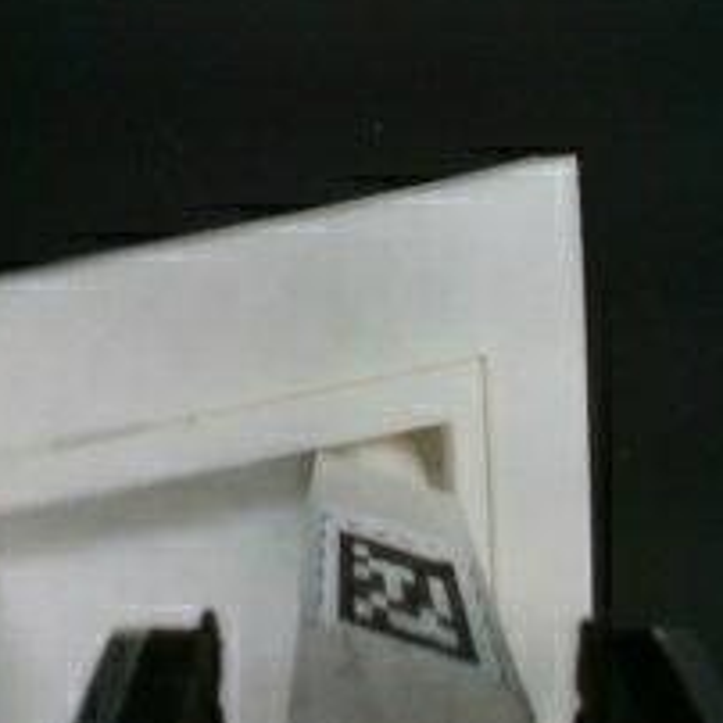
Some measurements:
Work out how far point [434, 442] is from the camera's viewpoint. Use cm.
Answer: ~12.5 centimetres
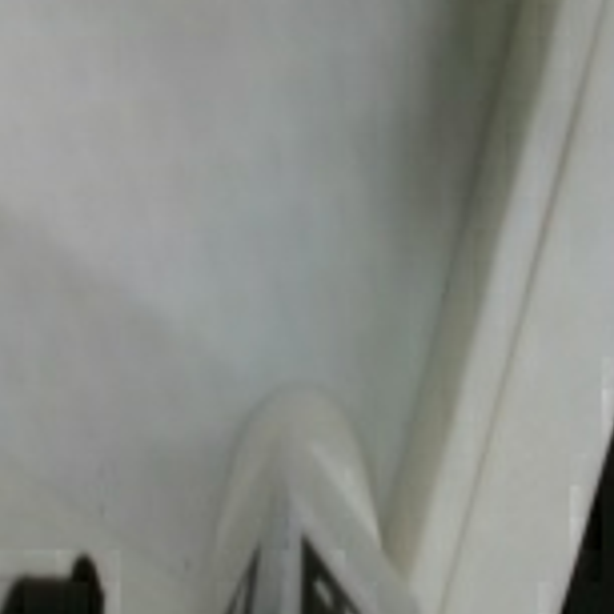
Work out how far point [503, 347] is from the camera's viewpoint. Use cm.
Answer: ~11.7 centimetres
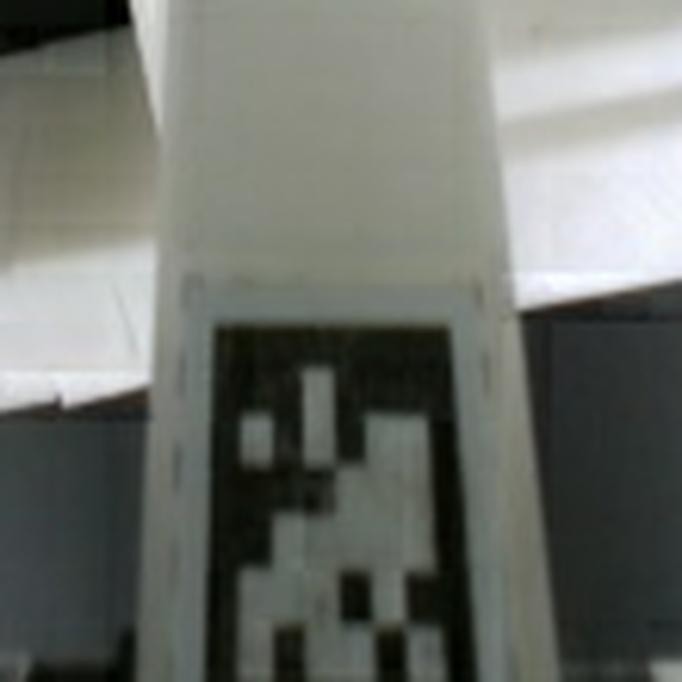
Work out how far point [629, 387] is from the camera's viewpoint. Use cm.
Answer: ~22.3 centimetres
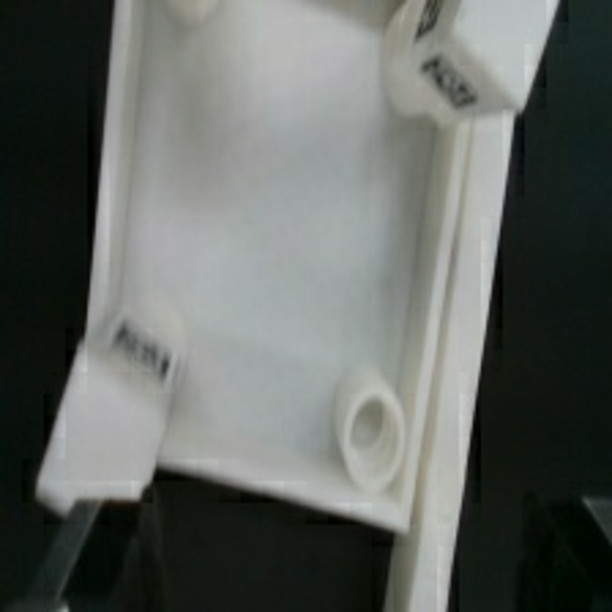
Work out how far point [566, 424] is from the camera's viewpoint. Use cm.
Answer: ~26.9 centimetres
